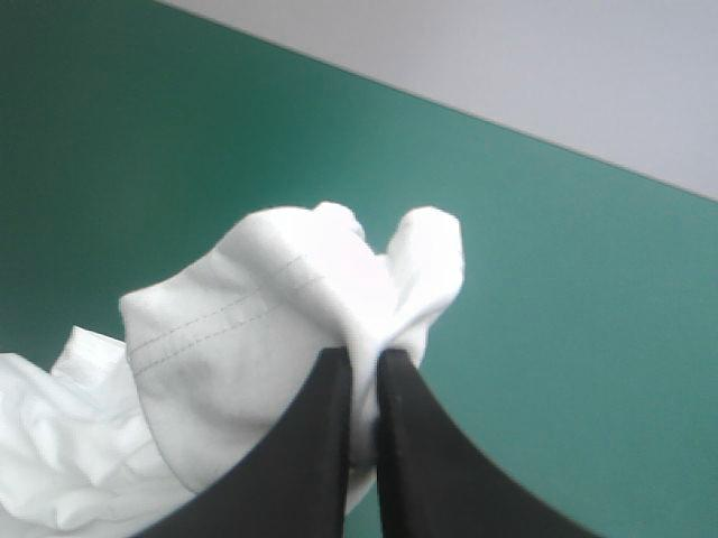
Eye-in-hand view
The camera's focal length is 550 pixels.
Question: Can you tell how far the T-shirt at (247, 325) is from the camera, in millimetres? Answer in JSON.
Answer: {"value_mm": 135}

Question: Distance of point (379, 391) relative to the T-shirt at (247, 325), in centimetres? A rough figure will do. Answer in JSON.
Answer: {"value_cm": 5}

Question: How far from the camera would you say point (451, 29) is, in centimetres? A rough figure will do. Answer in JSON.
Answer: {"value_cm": 68}

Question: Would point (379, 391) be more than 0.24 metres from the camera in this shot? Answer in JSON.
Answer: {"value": false}

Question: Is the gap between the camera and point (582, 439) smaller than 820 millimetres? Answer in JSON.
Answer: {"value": true}

